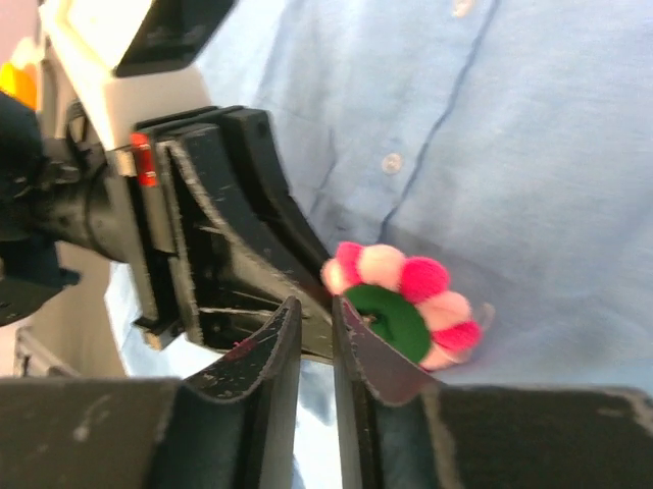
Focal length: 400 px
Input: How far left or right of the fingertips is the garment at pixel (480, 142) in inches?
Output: 3.1 in right.
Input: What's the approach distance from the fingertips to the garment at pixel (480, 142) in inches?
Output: About 3.2 in.
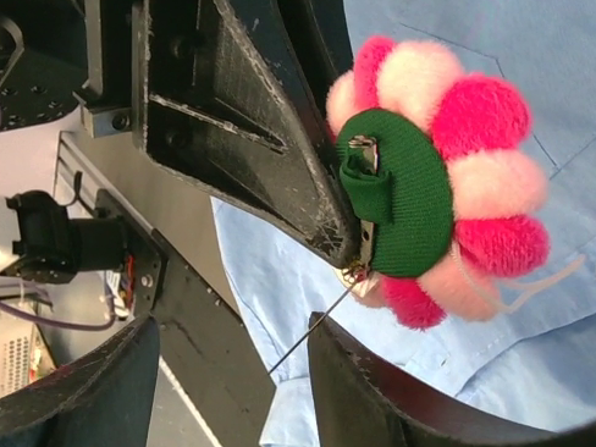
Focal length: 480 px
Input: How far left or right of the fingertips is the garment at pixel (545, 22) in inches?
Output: 5.3 in right.
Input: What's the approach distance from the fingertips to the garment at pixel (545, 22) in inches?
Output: About 5.0 in.
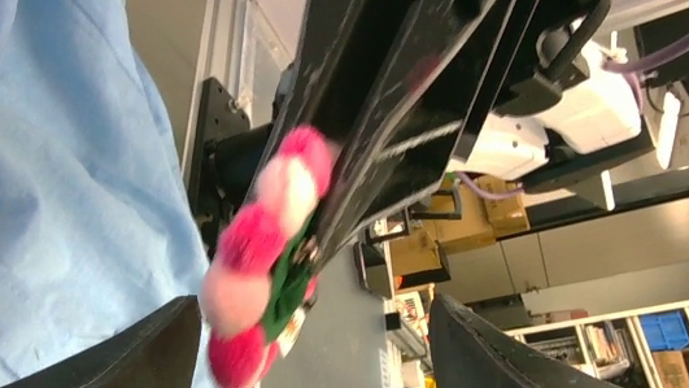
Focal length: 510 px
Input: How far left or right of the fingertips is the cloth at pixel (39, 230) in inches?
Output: 4.8 in left.
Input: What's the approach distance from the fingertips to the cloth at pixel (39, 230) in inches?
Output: About 2.6 in.
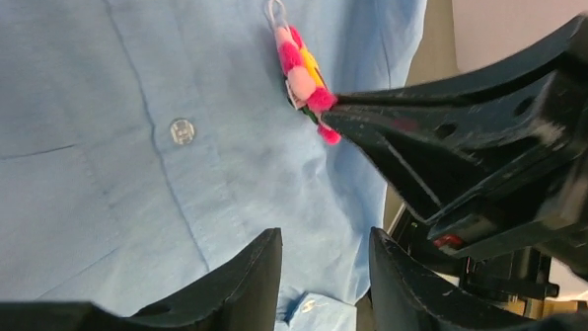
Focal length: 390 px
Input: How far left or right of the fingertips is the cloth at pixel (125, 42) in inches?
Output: 3.2 in left.
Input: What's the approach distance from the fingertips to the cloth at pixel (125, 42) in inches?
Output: About 2.4 in.
